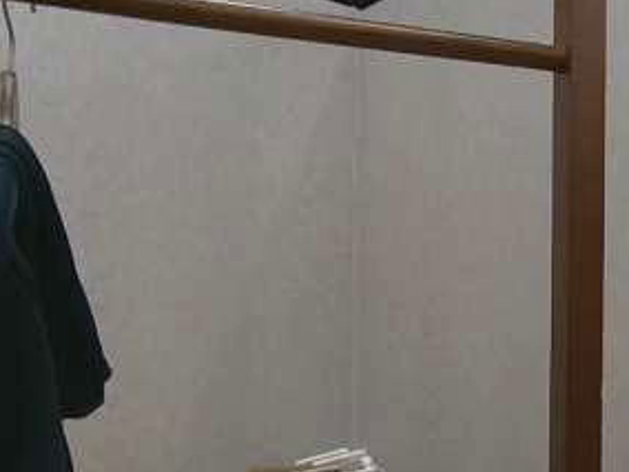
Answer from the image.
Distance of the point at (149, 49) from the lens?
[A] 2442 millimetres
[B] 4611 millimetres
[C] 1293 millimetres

[A] 2442 millimetres

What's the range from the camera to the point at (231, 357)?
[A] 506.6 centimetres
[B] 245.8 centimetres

[B] 245.8 centimetres

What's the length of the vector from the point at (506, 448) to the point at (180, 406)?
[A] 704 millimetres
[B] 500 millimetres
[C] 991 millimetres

[C] 991 millimetres

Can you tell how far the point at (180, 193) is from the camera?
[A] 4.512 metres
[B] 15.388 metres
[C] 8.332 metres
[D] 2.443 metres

[D] 2.443 metres

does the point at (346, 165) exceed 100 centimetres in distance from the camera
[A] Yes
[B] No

[A] Yes

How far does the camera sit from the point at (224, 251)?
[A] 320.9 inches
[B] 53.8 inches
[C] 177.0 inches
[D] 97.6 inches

[D] 97.6 inches

